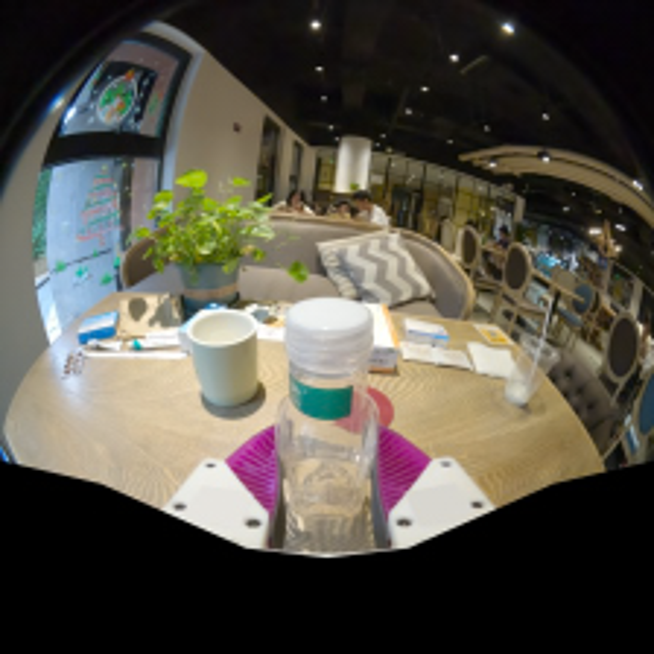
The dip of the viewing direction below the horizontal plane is 29 deg.
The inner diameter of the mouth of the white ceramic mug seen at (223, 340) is 79 mm.
